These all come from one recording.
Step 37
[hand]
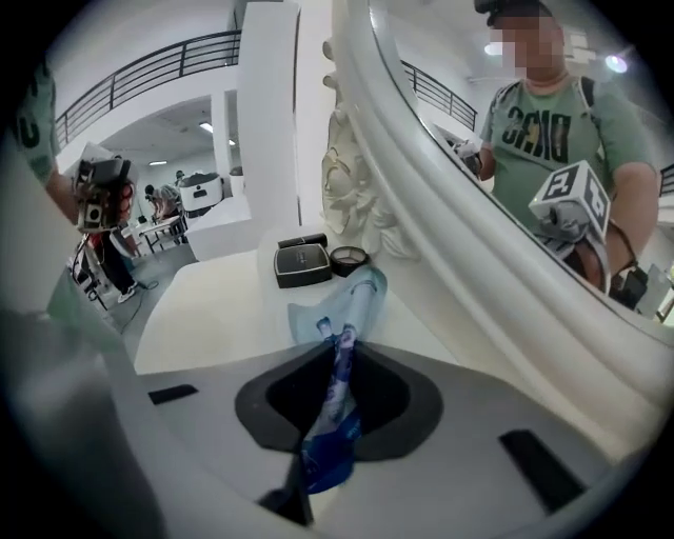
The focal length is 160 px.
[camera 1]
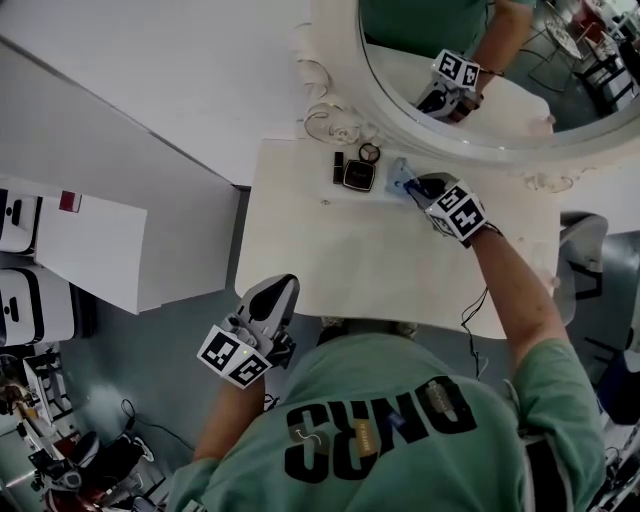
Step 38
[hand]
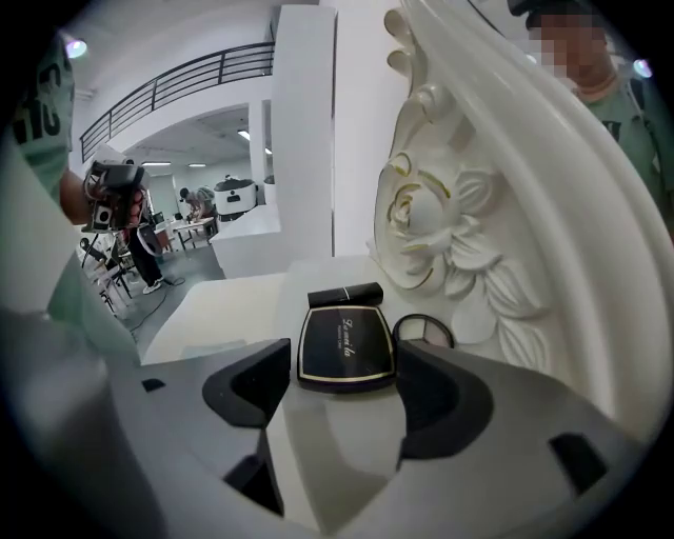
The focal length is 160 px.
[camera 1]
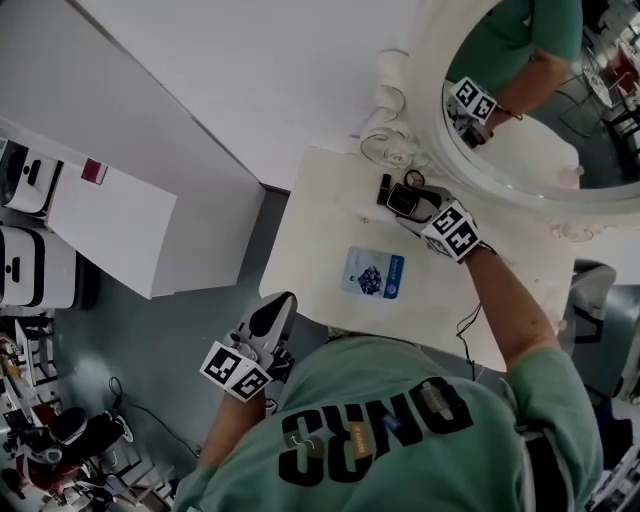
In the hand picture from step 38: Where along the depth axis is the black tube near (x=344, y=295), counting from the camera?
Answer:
14.8 cm
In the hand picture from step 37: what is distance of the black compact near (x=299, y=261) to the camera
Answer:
18.9 cm
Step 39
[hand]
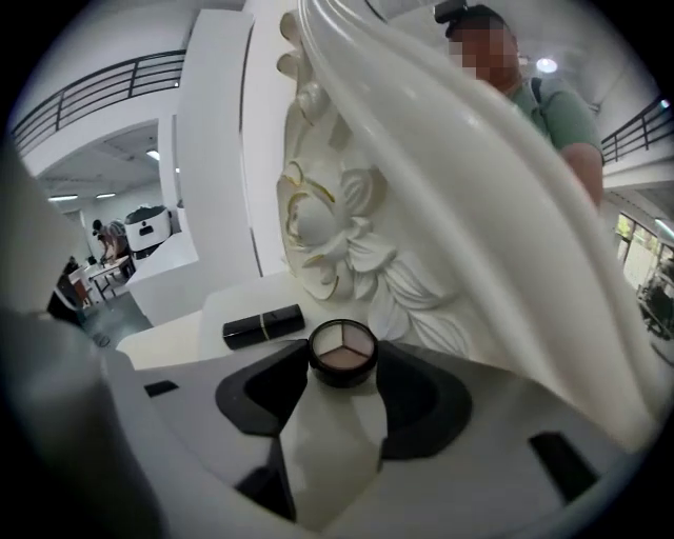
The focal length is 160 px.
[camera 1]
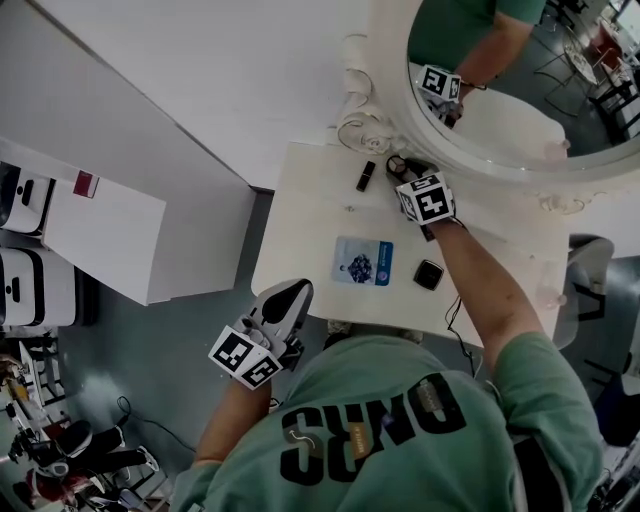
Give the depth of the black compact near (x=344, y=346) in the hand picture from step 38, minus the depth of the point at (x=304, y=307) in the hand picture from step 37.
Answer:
-5.0 cm
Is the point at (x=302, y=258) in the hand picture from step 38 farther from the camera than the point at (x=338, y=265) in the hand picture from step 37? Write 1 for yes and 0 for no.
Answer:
1
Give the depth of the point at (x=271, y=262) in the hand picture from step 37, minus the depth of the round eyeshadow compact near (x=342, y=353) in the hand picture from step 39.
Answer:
10.8 cm
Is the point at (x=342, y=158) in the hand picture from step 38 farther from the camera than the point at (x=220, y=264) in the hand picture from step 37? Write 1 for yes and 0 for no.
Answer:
1
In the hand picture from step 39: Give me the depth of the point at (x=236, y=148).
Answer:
46.6 cm
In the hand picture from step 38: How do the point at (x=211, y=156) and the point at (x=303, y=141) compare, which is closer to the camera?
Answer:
the point at (x=303, y=141)
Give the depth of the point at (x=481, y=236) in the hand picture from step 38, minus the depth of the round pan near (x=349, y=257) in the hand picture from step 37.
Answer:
-12.7 cm
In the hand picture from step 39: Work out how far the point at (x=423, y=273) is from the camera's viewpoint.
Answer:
6.9 cm
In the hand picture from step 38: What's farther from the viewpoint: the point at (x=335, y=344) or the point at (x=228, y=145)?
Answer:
the point at (x=228, y=145)
